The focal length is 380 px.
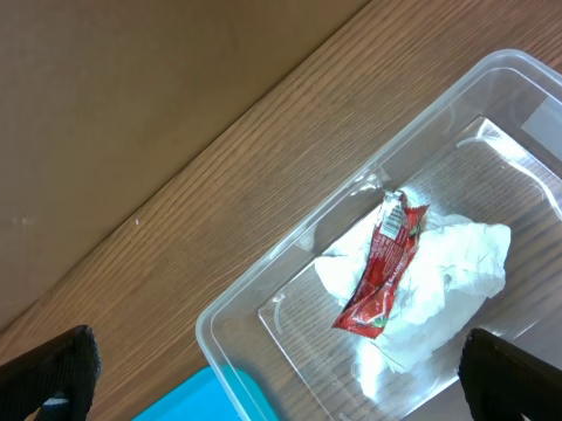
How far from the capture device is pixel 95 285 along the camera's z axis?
472 mm

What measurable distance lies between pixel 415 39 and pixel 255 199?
0.744 ft

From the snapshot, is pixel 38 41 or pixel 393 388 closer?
pixel 38 41

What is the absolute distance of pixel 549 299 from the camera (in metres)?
0.31

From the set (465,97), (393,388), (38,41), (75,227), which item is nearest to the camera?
(38,41)

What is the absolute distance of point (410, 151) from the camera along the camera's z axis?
11.38 inches

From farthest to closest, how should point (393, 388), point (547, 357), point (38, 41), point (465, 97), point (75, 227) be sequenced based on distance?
point (75, 227), point (393, 388), point (547, 357), point (465, 97), point (38, 41)

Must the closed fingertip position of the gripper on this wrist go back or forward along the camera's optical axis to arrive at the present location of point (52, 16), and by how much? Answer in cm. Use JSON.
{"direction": "forward", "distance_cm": 13.0}

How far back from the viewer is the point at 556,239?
12.23 inches

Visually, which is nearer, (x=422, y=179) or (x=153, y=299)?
(x=422, y=179)

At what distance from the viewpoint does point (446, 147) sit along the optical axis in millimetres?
343

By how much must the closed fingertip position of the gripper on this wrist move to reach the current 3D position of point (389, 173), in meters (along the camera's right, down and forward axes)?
(0.087, -0.064, 0.209)

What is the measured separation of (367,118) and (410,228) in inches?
5.12

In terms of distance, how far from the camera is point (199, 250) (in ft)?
1.41

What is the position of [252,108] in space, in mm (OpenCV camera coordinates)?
(-32, -114, 423)

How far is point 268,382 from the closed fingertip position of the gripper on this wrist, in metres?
0.32

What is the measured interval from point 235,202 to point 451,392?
27.3 cm

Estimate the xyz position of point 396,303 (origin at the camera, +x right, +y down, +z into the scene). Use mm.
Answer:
(100, 80, 329)

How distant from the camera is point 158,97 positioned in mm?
332

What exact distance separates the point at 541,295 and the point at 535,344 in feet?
0.13

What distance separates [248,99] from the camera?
40.8 cm

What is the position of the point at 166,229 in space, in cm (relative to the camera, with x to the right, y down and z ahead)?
(-13.4, 2.3, 44.6)

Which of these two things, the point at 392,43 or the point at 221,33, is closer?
the point at 221,33

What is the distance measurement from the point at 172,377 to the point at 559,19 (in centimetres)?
51.7

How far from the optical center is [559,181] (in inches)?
12.34

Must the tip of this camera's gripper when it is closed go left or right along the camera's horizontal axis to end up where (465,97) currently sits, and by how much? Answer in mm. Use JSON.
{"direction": "right", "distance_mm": 132}

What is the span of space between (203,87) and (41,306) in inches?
14.83
